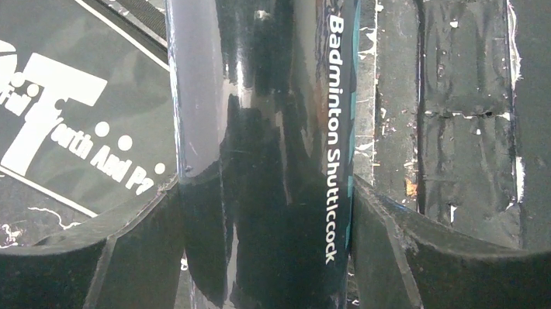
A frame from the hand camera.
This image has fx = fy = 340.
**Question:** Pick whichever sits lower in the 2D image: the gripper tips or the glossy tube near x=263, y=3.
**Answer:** the gripper tips

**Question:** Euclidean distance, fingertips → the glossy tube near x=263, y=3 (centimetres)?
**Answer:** approx 8.0 cm

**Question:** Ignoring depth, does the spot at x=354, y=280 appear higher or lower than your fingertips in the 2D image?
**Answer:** lower

